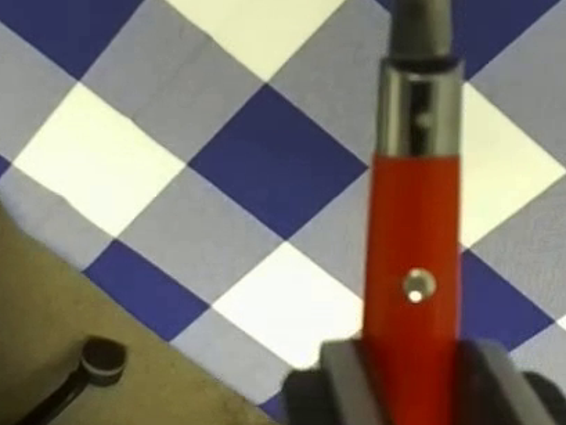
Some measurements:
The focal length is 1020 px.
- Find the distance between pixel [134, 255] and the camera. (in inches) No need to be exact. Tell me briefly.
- Pixel [134, 255] is at a depth of 14 inches.
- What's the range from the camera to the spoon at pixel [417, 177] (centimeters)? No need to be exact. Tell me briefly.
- The distance between the lens and the spoon at pixel [417, 177] is 16 centimeters.
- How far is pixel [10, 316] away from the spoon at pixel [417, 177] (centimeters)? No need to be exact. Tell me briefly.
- Measured point to point, pixel [10, 316] and the spoon at pixel [417, 177] are 131 centimeters apart.
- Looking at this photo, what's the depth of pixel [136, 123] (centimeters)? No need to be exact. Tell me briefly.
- The camera is separated from pixel [136, 123] by 33 centimeters.
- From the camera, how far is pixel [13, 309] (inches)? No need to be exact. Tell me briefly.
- Measured from the camera, pixel [13, 309] is 55 inches away.
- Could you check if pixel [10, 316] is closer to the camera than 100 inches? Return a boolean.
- True
